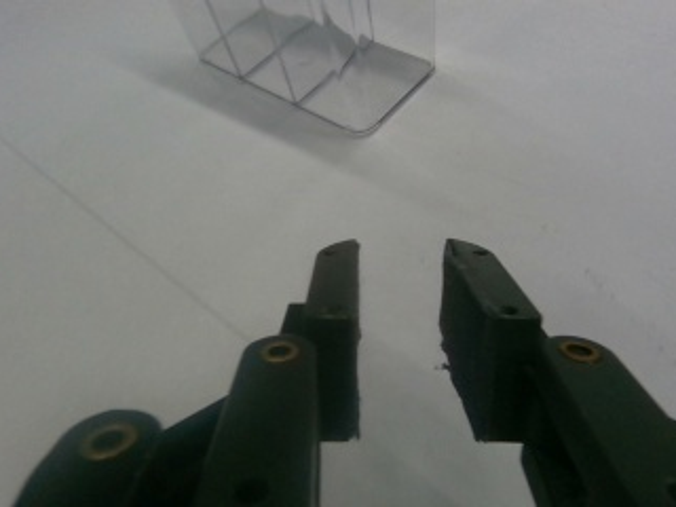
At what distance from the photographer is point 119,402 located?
162 millimetres

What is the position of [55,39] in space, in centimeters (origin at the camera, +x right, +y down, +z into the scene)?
(-18.6, -14.2, 31.1)

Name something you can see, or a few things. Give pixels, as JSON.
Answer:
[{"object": "organizer", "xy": [322, 58]}]

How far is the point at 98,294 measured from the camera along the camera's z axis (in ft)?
0.618

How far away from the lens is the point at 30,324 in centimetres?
18.8

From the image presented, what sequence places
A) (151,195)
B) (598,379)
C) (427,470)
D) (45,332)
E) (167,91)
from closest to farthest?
(598,379), (427,470), (45,332), (151,195), (167,91)

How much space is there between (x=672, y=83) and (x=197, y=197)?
21.2 centimetres

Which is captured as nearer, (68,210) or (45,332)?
(45,332)

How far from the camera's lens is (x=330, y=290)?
0.283 feet

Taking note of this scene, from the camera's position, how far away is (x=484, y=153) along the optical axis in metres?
0.188

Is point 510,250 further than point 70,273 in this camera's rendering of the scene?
No

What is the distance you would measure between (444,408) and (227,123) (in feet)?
0.551

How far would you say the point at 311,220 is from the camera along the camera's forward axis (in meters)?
0.187

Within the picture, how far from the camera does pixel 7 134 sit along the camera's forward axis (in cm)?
26.1

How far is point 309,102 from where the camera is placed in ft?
0.738

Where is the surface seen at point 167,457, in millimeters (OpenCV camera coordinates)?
(-22, 27, 61)

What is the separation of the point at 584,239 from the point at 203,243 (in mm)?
146

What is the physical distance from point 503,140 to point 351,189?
0.221ft
